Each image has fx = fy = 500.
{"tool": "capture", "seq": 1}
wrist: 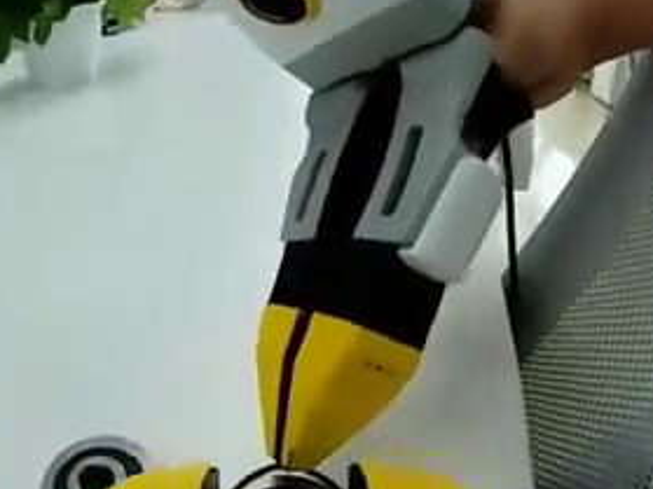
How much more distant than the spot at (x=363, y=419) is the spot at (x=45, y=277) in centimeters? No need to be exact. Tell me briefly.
By about 12 cm.
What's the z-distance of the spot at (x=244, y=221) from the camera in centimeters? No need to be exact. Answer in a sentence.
It's about 32 cm away.
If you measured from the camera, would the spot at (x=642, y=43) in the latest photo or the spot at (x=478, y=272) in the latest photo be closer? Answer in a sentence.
It's the spot at (x=642, y=43) in the latest photo.
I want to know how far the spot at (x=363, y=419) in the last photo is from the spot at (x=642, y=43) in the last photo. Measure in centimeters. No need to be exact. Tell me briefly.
Somewhere around 21 cm.
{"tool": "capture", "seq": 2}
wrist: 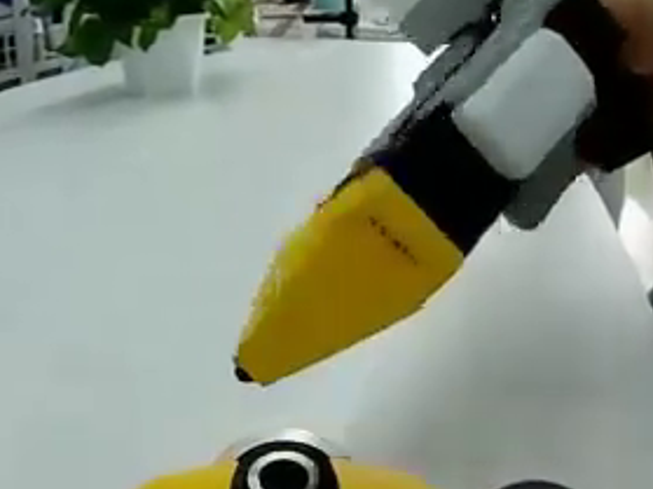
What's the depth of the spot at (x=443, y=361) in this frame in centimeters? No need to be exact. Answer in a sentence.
The spot at (x=443, y=361) sits about 20 cm away.
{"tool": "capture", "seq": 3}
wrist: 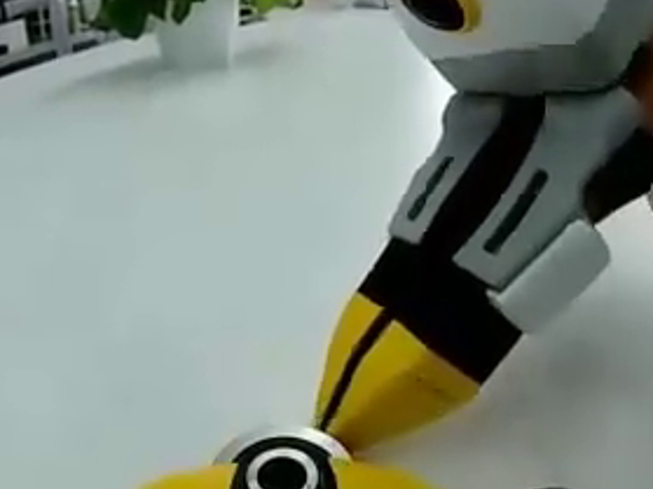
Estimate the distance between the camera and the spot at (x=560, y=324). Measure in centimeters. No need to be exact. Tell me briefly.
20 cm from the camera.
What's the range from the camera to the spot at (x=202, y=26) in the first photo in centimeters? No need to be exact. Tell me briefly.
129 cm.
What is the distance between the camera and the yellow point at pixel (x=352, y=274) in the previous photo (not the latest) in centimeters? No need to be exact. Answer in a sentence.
It's 9 cm away.
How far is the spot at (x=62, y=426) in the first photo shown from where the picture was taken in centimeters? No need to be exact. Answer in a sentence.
I'd estimate 17 cm.
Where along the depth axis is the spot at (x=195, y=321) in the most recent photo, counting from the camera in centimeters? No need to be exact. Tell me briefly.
Roughly 21 cm from the viewpoint.
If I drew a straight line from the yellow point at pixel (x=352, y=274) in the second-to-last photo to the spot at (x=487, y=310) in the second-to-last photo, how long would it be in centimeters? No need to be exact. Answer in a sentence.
I get 16 cm.
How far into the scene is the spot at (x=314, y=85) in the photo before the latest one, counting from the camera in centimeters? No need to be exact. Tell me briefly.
Somewhere near 80 cm.
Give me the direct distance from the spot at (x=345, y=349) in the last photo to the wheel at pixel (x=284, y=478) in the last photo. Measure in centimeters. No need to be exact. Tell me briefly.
~4 cm
